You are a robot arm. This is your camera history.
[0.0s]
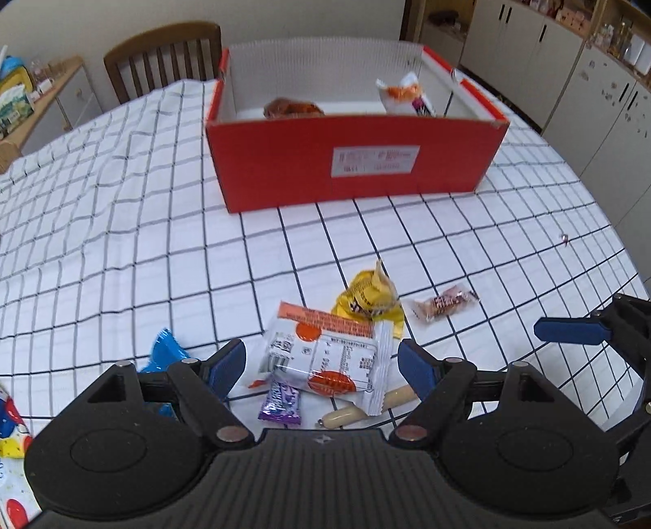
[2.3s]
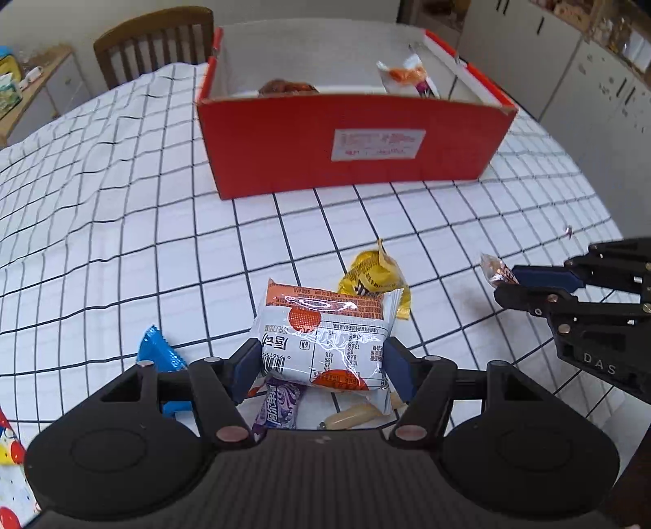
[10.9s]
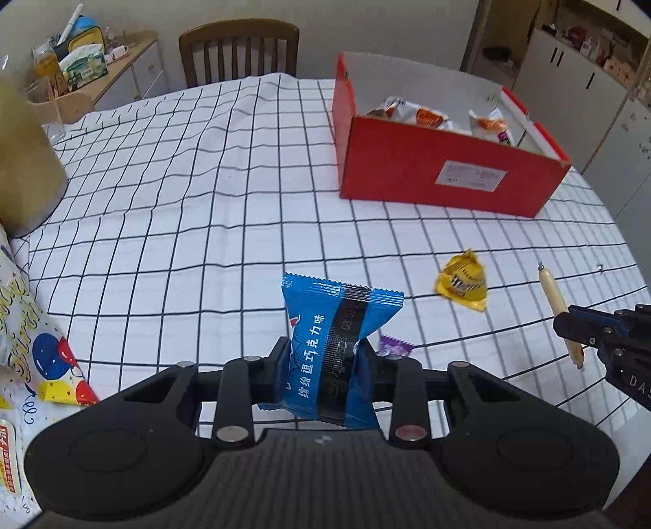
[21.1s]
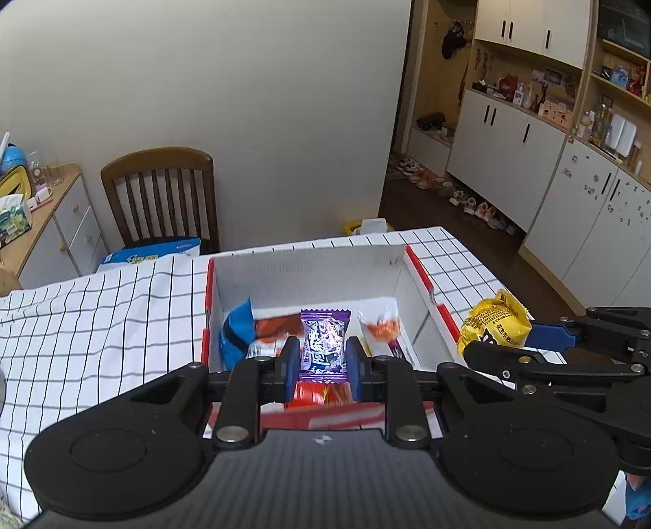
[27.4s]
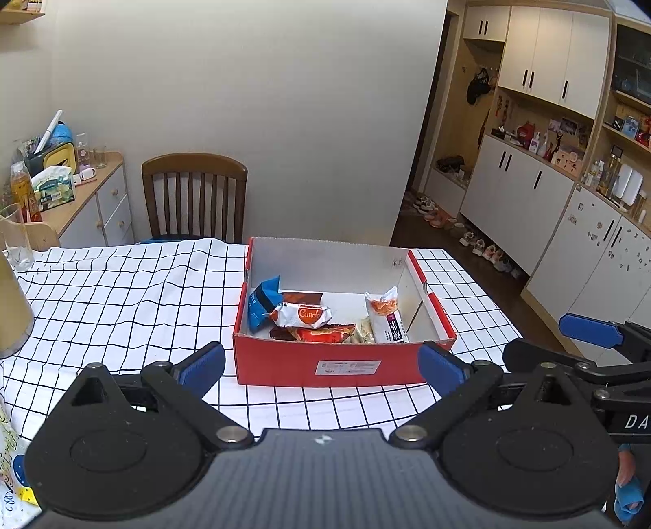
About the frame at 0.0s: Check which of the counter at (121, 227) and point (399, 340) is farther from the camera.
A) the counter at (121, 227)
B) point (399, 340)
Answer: A)
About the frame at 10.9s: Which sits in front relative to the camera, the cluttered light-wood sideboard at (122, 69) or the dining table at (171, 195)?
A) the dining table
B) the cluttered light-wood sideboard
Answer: A)
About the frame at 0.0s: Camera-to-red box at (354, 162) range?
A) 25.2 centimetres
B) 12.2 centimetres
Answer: A)
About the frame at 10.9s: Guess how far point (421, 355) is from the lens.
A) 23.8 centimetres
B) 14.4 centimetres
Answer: A)
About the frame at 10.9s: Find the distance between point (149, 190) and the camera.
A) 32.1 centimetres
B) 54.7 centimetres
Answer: A)
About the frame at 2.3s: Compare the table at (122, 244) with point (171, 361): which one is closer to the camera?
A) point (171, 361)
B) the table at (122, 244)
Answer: A)
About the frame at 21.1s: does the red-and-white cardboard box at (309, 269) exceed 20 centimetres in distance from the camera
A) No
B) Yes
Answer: B)
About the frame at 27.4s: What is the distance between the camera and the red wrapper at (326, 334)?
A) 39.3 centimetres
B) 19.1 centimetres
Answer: A)
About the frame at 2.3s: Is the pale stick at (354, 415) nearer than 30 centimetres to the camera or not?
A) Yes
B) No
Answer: A)
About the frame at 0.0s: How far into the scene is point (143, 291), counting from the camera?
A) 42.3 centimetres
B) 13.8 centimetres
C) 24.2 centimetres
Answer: C)
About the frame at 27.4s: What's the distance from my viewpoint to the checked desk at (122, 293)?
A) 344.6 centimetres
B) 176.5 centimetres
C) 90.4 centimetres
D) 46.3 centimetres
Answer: D)
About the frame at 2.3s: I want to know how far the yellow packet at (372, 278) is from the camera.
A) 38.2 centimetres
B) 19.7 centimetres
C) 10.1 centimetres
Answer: B)
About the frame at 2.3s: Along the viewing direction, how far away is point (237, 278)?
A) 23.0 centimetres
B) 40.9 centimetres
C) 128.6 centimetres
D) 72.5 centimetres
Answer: A)
